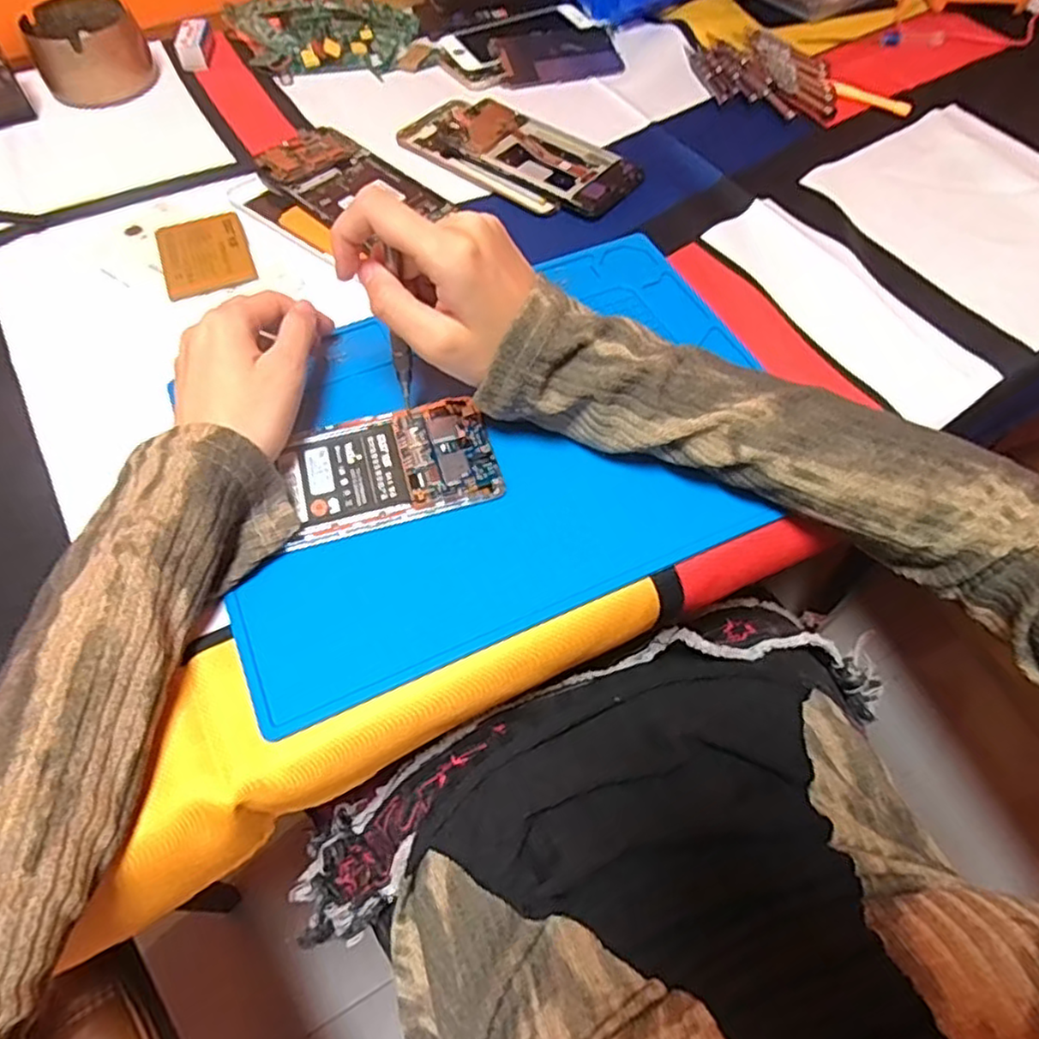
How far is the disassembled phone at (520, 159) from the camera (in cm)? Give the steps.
Edges: (422, 116), (618, 203)
Real span across the view ≈ 16.0 cm
Span in the image = √((618 - 422)² + (203 - 116)²) = 214 px
Focal length ≈ 680 px
Distance from the camera = focal length × real span / span in the image = 680 × 16.0 / 214 = 50.8 cm
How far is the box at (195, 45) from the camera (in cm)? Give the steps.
Edges: (193, 18), (193, 73)
Real span across the view ≈ 4.7 cm
Span in the image = 73 - 18 = 55 px
Distance from the camera = focal length × real span / span in the image = 680 × 4.7 / 55 = 58.1 cm
